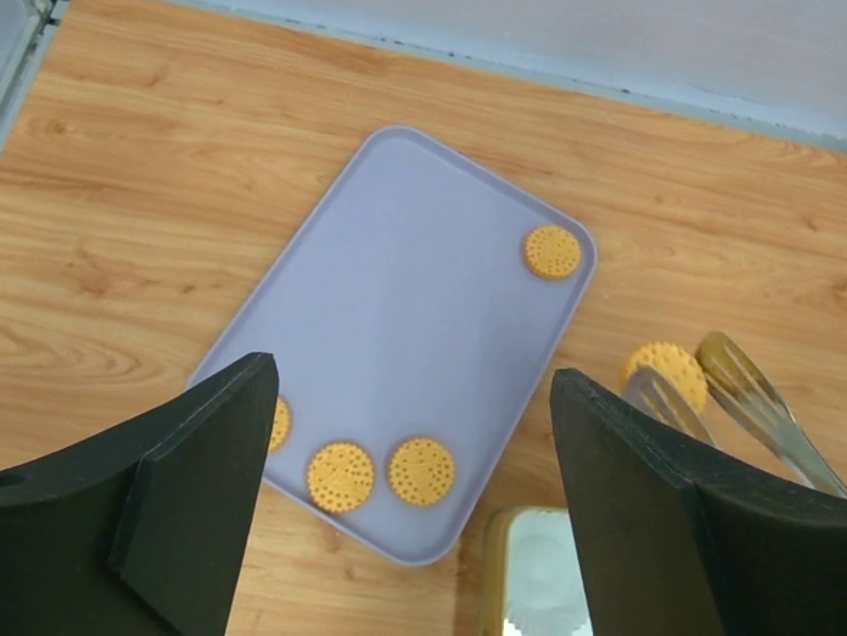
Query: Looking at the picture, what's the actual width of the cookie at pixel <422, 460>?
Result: Roughly 4.6 cm
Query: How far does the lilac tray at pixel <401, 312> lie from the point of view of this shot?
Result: Roughly 48.9 cm
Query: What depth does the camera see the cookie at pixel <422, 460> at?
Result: Roughly 44.6 cm
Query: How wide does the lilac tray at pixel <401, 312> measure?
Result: Roughly 22.4 cm
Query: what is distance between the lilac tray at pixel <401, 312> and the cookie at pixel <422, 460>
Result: Roughly 11.5 cm
